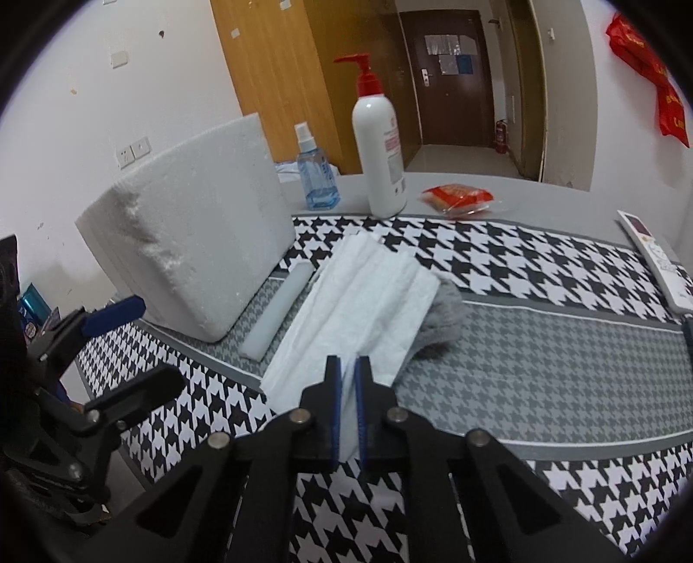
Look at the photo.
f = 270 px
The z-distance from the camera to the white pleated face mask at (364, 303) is 14.5 centimetres.
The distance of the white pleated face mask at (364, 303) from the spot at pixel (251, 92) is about 163.1 centimetres.
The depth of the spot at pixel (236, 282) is 22.7 centimetres.
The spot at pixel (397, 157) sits 27.5 centimetres from the camera.
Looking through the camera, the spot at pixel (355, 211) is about 33.8 centimetres away.
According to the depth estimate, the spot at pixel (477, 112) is 253.3 centimetres from the camera.
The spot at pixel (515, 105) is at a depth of 181.2 centimetres.
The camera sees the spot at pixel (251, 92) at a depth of 113.1 centimetres.
